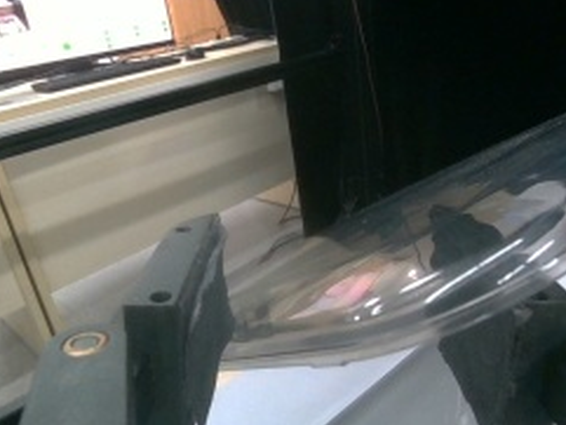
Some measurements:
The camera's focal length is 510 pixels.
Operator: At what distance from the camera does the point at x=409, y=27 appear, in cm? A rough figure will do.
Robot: About 140 cm.
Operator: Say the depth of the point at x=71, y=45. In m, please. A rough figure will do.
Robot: About 1.53 m.
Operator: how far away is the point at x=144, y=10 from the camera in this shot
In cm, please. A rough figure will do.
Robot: About 164 cm.
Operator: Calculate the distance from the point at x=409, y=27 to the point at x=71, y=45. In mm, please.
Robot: About 989 mm.
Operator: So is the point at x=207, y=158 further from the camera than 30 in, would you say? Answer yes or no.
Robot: Yes.
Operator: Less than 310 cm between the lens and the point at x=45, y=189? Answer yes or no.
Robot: Yes.
